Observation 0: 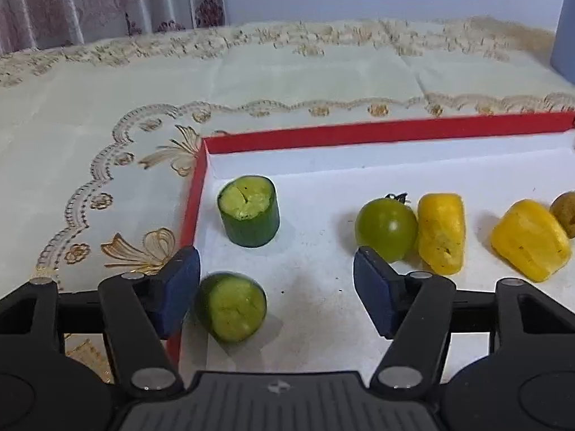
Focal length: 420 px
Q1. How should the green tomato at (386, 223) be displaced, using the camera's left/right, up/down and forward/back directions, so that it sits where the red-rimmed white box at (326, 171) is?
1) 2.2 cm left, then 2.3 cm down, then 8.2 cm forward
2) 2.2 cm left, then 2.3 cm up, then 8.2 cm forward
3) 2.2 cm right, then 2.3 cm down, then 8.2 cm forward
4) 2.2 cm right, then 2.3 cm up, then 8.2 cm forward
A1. 2

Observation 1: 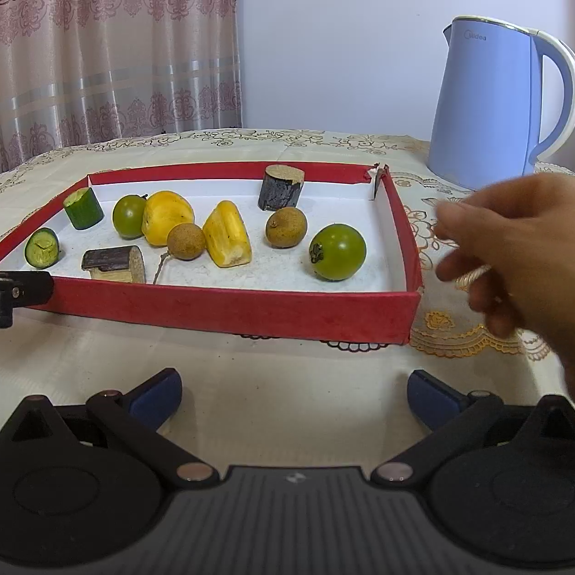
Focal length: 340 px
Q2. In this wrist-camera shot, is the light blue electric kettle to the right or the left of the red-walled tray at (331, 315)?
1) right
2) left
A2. 1

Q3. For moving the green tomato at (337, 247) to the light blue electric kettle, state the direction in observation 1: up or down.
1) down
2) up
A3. 2

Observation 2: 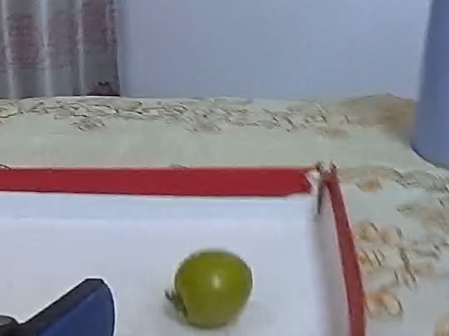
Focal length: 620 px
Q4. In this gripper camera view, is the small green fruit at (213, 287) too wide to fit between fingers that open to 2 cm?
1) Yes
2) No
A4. 1

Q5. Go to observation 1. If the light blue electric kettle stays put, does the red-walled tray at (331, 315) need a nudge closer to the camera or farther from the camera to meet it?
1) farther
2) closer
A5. 1

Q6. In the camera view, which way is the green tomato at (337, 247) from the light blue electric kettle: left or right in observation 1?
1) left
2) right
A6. 1

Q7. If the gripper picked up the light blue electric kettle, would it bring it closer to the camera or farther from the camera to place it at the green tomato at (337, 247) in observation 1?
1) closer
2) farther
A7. 1

